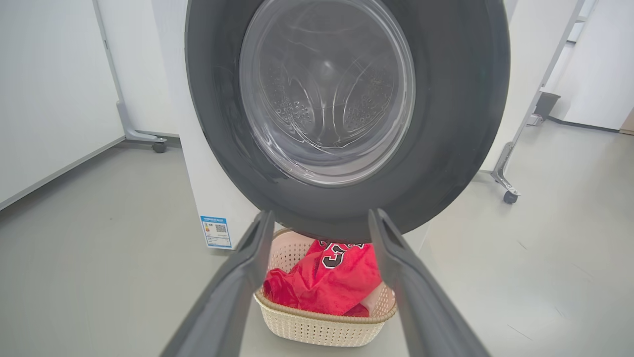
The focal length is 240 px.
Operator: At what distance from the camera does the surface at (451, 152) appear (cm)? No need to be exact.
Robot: Around 30 centimetres.
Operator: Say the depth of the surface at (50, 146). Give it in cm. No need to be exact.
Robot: Around 78 centimetres.
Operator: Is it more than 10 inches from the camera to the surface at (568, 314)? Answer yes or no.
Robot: Yes.
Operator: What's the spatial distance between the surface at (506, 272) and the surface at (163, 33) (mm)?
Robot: Around 1006 millimetres.
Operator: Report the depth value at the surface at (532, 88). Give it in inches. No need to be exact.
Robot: Around 38 inches.
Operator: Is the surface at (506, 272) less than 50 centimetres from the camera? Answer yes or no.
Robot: No.
